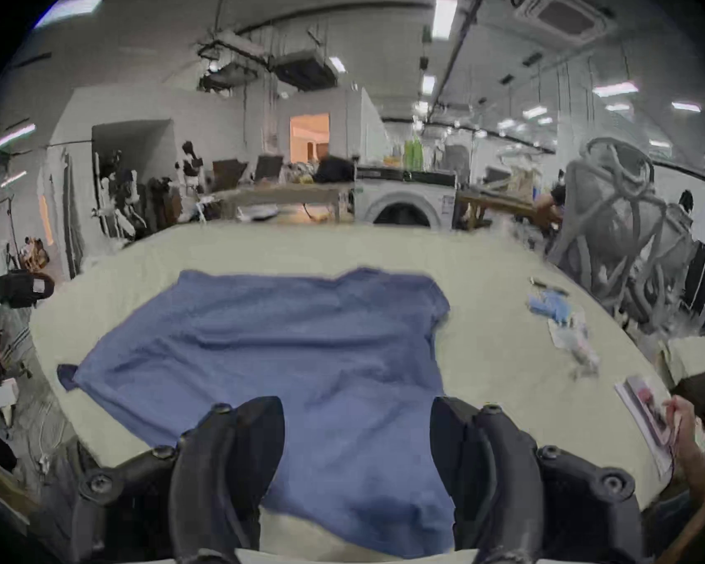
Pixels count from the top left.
the spot at (218, 283) camera depth ... 49.0 cm
the spot at (342, 202) depth ... 135.4 cm
sensor-to-spot at (338, 464) distance ... 18.2 cm
nearer the camera, the spot at (458, 235) or the spot at (561, 321) ... The spot at (561, 321)
real distance the spot at (350, 246) to the spot at (318, 502) ... 70.4 cm
the spot at (318, 502) distance to camera ... 14.7 cm
depth to the spot at (350, 246) ... 77.7 cm
